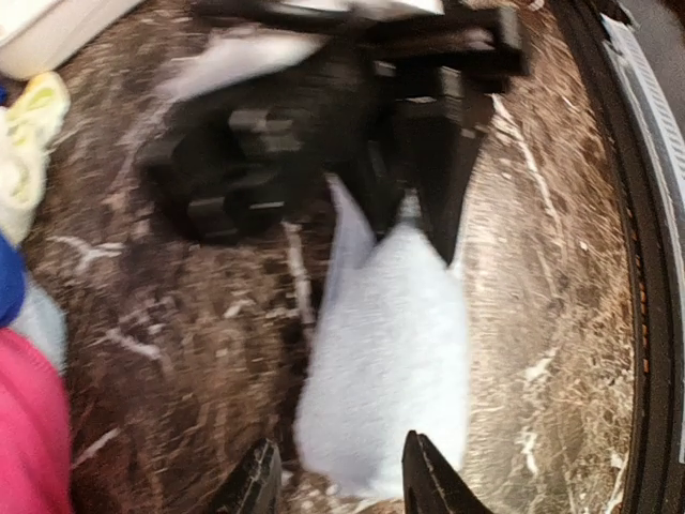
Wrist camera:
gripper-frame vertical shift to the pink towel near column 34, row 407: down 4.3 cm
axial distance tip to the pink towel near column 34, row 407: 3.2 cm
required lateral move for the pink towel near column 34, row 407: left
